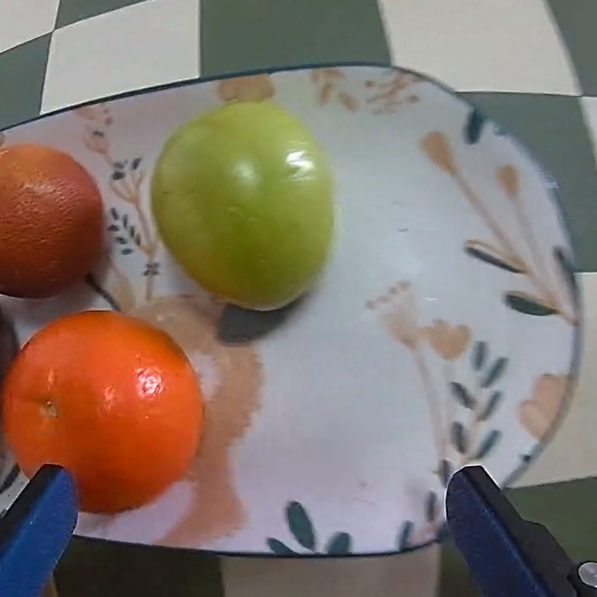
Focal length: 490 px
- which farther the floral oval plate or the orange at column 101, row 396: floral oval plate
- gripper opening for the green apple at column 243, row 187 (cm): 4.9
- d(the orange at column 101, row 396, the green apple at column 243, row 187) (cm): 6.5
